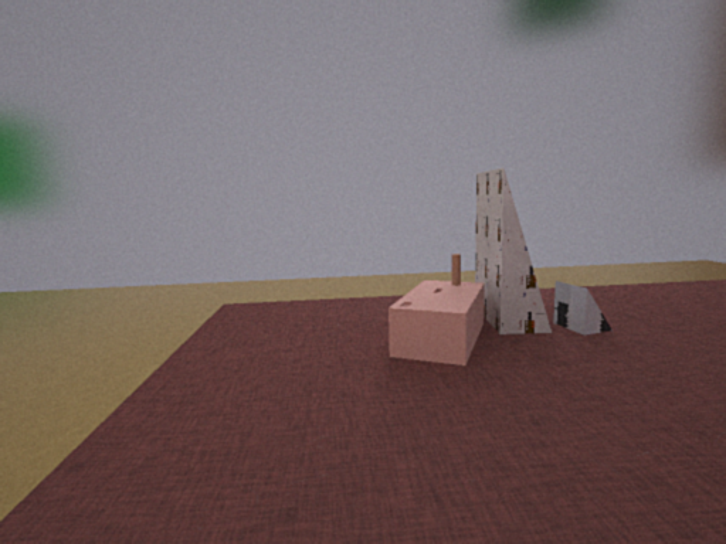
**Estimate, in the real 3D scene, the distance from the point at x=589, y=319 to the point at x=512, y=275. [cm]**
Roughly 9.4 centimetres.

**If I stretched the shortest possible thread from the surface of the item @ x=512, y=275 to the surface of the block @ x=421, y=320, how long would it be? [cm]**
Roughly 0.7 centimetres.

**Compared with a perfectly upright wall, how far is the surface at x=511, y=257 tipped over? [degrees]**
Roughly 0 deg.

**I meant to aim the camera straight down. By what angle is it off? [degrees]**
Roughly 80 deg.

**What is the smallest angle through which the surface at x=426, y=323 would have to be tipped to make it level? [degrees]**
Roughly 90 deg.

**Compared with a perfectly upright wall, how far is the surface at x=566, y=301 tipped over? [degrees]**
Roughly 0 deg.

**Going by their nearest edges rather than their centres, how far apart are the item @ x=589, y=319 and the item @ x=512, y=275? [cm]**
Roughly 1.6 centimetres.

